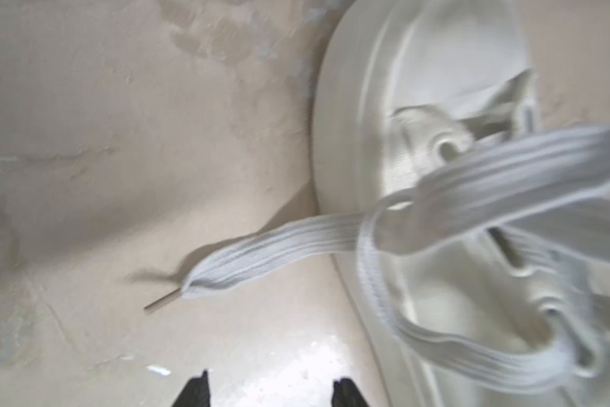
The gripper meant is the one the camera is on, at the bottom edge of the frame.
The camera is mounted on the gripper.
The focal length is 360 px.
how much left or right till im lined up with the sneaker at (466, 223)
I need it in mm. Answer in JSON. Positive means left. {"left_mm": -49}
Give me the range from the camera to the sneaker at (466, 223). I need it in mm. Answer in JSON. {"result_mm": 86}
